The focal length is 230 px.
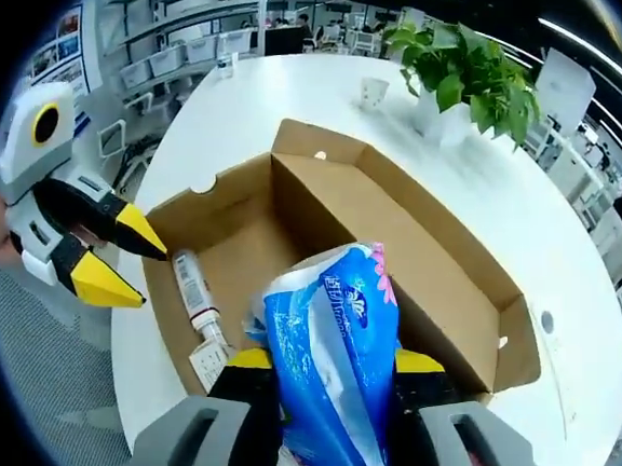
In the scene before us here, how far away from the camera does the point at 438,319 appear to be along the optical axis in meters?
0.13

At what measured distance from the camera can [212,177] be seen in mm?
341

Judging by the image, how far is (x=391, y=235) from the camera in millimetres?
197

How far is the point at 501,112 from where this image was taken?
0.28 meters

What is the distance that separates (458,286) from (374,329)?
16.8 cm

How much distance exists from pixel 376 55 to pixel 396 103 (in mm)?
4774

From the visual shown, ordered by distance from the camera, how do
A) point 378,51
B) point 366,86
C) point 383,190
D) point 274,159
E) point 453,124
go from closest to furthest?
point 274,159 < point 383,190 < point 453,124 < point 366,86 < point 378,51

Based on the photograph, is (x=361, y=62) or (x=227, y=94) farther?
(x=361, y=62)

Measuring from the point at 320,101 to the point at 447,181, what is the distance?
0.39 metres

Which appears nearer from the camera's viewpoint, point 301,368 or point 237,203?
point 301,368

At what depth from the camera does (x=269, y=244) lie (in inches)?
10.38

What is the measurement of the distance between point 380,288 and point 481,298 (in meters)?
0.20

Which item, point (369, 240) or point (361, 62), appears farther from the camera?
point (361, 62)

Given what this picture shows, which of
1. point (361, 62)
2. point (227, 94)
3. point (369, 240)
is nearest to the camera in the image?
point (369, 240)

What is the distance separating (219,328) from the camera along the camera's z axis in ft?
0.60

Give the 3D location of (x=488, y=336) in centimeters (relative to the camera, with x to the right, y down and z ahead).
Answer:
(15.6, 9.2, 14.2)

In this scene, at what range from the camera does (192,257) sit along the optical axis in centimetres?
22.3

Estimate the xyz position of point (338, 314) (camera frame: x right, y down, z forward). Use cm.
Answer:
(1.0, 2.9, 7.8)

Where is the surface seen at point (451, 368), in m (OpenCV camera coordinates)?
(0.097, 0.095, 0.117)

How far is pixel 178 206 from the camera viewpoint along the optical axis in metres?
0.20

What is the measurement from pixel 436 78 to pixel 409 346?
445 millimetres

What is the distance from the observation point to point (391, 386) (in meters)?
0.07

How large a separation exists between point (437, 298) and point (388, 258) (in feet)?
0.17
